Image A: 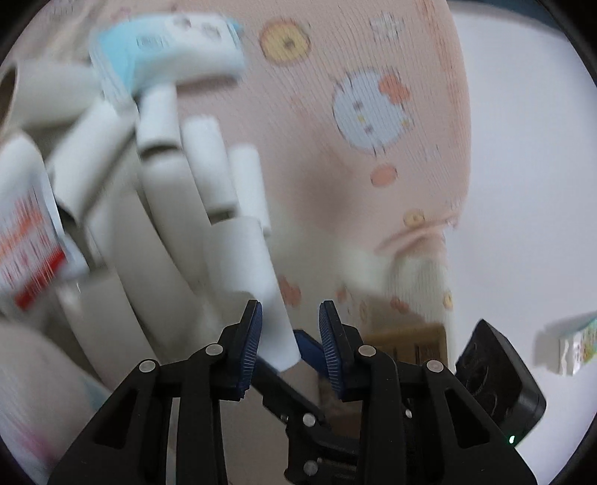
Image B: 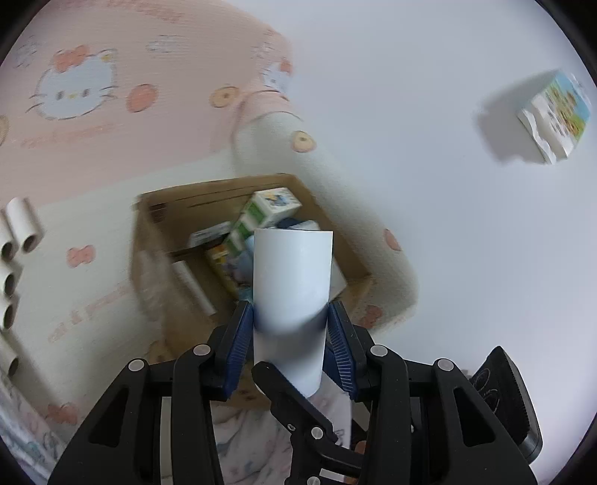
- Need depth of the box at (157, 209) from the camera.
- Roughly 8.2in
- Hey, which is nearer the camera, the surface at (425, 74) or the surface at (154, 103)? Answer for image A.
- The surface at (154, 103)
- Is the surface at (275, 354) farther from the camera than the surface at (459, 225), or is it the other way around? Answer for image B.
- The surface at (459, 225)
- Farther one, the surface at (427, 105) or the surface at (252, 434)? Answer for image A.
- The surface at (427, 105)
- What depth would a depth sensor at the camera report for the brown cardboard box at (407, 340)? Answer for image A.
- Roughly 10.2in
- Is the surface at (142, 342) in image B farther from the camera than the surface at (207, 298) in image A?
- Yes
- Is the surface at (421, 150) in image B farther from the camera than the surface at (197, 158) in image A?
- Yes
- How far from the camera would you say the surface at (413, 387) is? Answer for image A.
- Roughly 2.5in
